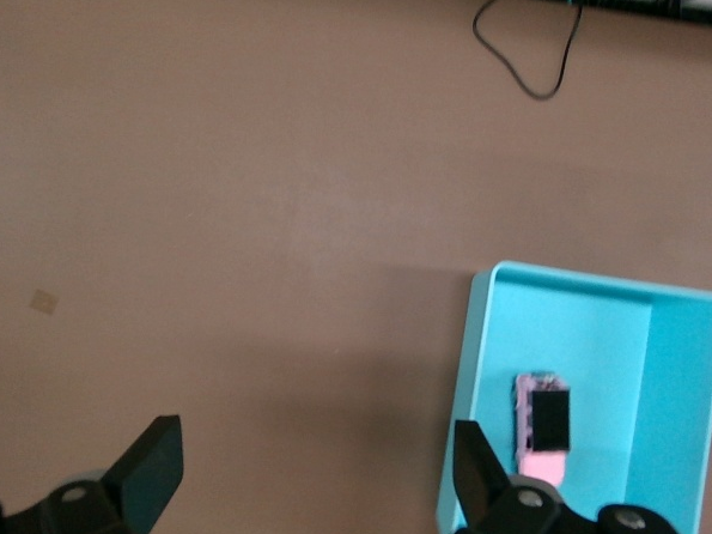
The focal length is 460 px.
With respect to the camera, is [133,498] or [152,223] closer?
[133,498]

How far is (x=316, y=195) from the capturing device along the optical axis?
550 mm

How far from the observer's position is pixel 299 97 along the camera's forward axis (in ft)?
1.804

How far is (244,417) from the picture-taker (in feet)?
1.796

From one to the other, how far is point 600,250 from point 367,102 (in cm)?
33.1

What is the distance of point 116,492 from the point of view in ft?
0.370

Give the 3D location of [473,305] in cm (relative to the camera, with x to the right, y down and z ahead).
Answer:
(13.3, 4.4, 52.7)

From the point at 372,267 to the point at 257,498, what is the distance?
30.6 cm

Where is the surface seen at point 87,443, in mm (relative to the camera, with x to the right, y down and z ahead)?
(-318, 210, 544)

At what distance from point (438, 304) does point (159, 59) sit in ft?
1.458

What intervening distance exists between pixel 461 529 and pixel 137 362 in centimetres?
53.9

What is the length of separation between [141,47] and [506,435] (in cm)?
63.8

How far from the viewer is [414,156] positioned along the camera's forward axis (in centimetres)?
55.2

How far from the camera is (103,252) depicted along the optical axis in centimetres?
54.5

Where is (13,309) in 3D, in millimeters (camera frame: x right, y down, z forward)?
(-407, 51, 543)

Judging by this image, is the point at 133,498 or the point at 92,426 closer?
the point at 133,498

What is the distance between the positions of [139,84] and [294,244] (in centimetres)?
26.8

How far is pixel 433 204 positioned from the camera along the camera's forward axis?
1.813ft

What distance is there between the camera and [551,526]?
0.320 feet

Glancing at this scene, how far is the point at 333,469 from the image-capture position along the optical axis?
0.549 m
